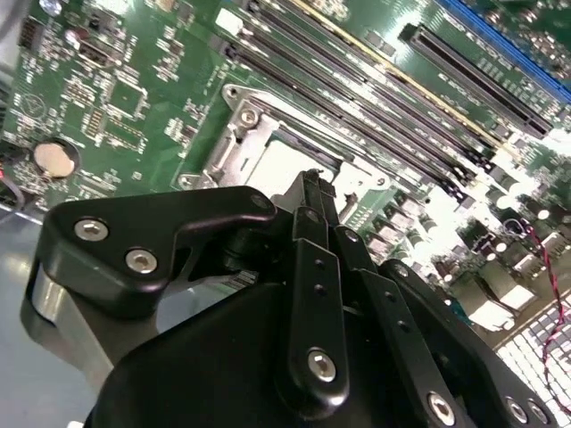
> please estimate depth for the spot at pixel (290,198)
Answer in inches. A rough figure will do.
Maybe 6 inches.
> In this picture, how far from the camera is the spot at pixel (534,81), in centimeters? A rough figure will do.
18 centimeters or so.
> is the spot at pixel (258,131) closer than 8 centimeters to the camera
No.
